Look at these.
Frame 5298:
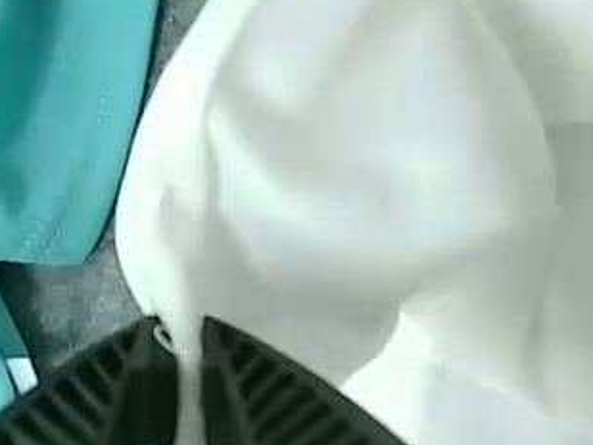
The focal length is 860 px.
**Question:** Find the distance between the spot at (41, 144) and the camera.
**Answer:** It's 211 millimetres away.

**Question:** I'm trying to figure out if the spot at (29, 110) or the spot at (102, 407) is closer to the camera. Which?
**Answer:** The spot at (102, 407).

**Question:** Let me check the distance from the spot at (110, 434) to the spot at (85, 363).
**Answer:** They're about 15 millimetres apart.

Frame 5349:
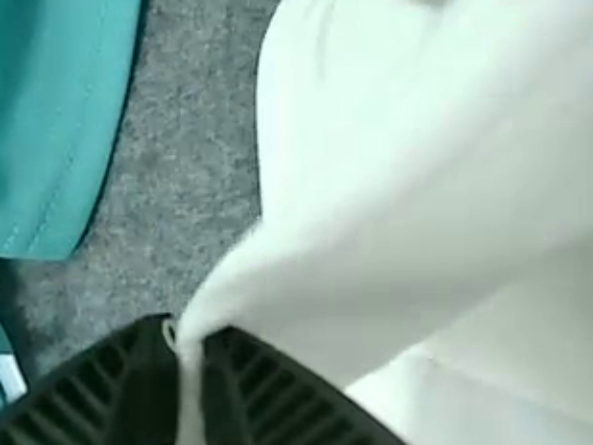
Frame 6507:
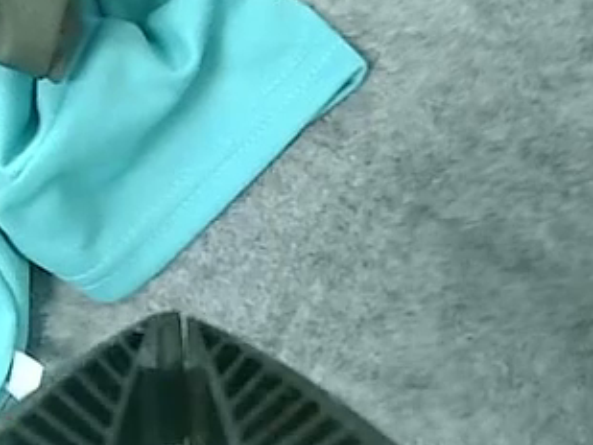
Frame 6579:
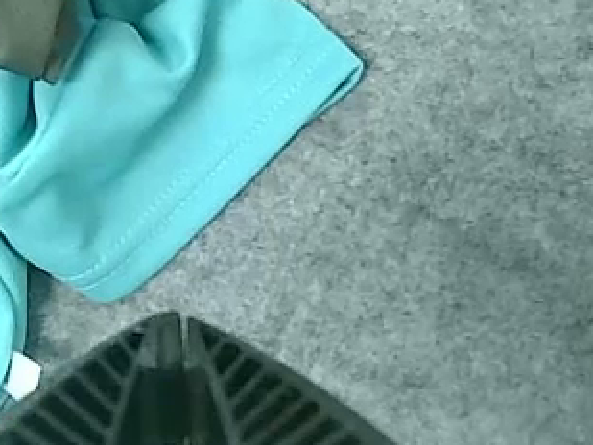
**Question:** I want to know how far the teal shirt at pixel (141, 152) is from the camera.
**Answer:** It's 252 millimetres away.

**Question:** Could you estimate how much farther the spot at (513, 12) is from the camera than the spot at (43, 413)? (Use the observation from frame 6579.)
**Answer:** Looks like 167 millimetres.

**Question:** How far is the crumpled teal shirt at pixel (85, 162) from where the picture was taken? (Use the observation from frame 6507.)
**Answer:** About 235 millimetres from the camera.

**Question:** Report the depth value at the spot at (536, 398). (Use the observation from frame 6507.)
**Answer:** The spot at (536, 398) sits about 266 millimetres away.

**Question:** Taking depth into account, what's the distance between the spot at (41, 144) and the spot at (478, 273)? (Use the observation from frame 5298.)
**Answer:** Around 113 millimetres, point to point.

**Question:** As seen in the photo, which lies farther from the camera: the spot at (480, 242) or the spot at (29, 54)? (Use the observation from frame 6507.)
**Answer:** The spot at (480, 242), it's more distant.

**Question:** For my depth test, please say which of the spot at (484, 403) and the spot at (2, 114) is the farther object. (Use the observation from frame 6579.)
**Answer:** The spot at (484, 403) sits farther back.

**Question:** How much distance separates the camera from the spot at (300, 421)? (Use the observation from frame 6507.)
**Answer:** It's 106 millimetres away.

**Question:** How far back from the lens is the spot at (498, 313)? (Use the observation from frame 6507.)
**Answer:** Its depth is about 267 millimetres.

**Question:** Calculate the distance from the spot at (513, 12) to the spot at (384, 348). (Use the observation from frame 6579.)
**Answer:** approx 112 millimetres

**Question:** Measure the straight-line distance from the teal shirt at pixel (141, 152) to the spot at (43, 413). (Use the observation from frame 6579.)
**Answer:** approx 153 millimetres

